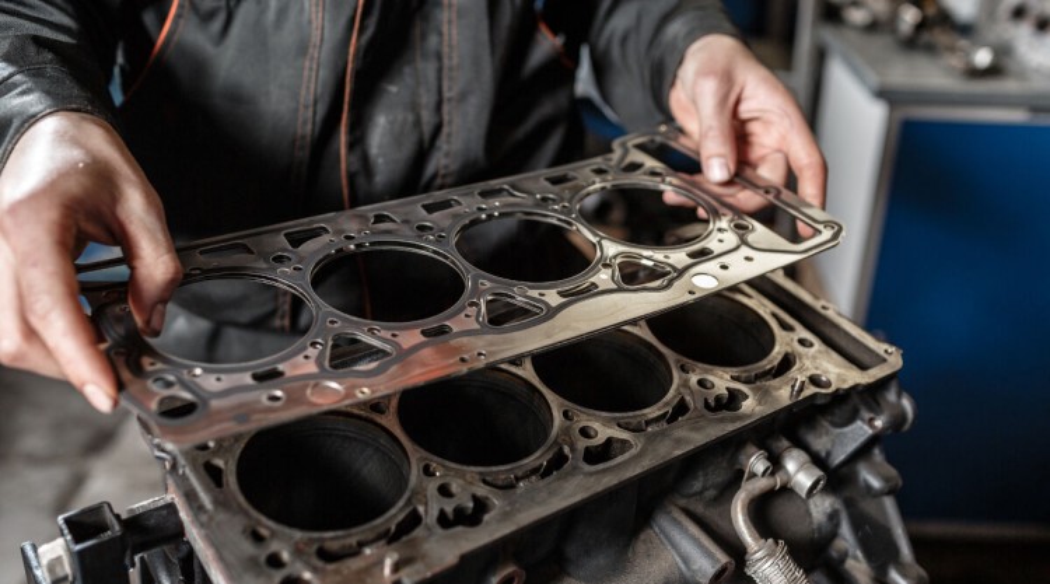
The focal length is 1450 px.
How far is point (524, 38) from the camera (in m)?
0.91
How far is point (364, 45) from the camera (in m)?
0.84
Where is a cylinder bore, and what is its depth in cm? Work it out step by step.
Position in the image: (322, 474)
Endpoints: (237, 474), (409, 472)
Size in pixels = sqrt((409 - 237)**2 + (474 - 472)**2) = 172 px
Physical size ~ 8.4 cm
Distance = focal length * physical size / size in pixels = 1450 * 8.4 / 172 = 70.8 cm
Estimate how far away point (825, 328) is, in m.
0.79
